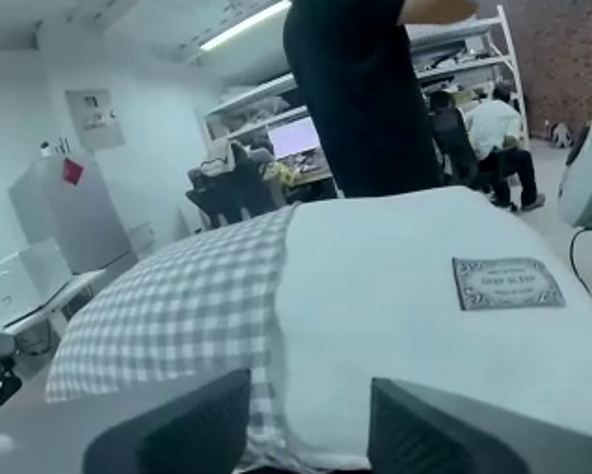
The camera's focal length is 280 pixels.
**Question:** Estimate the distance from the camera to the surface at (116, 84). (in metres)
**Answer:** About 2.46 m

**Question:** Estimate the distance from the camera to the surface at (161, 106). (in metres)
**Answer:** About 3.11 m

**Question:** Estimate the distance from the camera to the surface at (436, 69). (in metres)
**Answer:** About 2.67 m

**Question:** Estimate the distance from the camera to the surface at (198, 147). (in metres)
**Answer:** About 3.72 m

